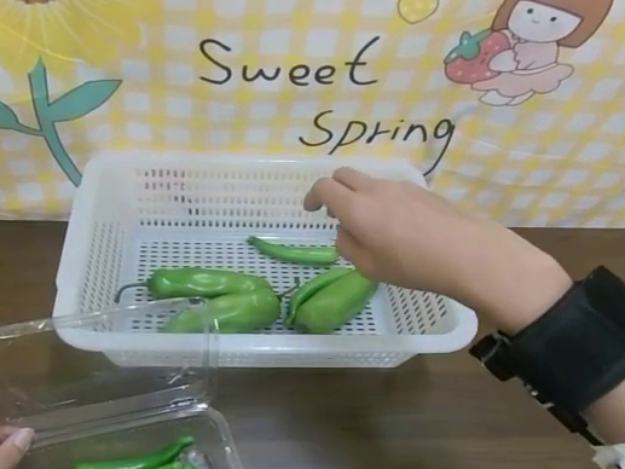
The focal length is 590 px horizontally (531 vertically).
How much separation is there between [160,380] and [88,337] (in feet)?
0.224

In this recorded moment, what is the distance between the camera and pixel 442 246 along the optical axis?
34.5cm

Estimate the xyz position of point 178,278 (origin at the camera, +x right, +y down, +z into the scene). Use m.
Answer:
(-0.134, 0.049, 0.576)

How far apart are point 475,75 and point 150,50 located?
0.296 meters

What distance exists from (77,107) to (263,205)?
0.745ft

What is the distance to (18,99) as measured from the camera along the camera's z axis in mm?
506

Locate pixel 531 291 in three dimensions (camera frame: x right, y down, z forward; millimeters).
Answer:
(115, 35, 326)

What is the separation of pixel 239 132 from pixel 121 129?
0.117 meters

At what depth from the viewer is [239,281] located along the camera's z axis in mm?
591

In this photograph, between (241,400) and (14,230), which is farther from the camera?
(14,230)

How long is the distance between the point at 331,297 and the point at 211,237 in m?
0.168

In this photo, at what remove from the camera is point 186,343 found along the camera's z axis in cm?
45.5

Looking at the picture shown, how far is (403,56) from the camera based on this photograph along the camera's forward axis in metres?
0.550

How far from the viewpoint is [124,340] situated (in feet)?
1.459

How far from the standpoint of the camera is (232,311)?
0.553 meters

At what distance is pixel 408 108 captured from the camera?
0.613 m

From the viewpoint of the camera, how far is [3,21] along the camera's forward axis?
451mm

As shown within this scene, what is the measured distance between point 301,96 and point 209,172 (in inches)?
5.36

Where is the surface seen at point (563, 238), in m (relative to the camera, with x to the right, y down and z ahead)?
(0.311, 0.009, 0.787)
